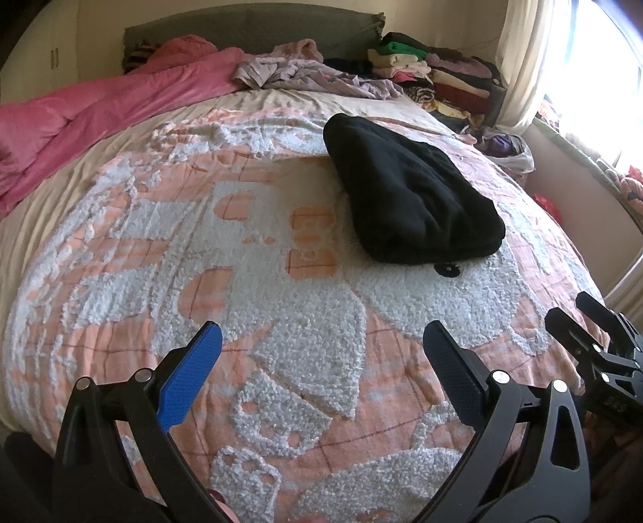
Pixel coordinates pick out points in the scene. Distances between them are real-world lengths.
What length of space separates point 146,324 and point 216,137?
1.223 ft

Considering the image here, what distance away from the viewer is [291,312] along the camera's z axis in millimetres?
185

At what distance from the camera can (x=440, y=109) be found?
1.32 m

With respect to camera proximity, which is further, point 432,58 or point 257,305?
point 432,58

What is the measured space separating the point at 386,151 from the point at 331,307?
0.20 meters

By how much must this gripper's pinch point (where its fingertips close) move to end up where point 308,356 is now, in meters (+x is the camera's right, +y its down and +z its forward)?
(-0.008, 0.035, 0.032)

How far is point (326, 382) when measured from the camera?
0.15 metres

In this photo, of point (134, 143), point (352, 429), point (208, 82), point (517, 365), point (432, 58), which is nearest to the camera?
point (352, 429)

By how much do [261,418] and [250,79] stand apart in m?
1.01

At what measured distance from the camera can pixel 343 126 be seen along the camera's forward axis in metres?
0.31

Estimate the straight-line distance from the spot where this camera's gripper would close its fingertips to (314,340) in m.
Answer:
0.05

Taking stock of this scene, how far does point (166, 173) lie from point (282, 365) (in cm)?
31.3

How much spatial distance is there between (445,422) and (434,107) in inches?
68.78

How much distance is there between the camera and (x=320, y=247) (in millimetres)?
240

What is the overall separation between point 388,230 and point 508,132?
1748 mm

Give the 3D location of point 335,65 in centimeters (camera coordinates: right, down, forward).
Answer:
(10.4, -137.0, 139.4)

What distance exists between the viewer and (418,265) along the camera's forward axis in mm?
239

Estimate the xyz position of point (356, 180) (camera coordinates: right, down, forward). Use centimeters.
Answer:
(3.7, -8.1, 25.2)

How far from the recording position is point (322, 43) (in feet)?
4.37

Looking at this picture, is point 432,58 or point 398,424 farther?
point 432,58

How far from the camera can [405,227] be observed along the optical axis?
20.7 cm

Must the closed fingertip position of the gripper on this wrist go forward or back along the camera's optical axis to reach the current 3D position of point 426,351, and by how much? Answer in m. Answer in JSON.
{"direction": "back", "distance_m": 0.027}

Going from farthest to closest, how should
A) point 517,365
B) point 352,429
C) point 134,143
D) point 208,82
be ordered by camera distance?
point 208,82 > point 134,143 > point 517,365 > point 352,429

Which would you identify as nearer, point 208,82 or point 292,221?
point 292,221

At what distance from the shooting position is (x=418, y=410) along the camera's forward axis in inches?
5.66

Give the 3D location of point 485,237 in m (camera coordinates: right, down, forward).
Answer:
(0.184, -0.021, 0.233)

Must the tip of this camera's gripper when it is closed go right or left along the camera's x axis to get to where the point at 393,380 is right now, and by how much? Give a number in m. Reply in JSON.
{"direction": "right", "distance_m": 0.053}
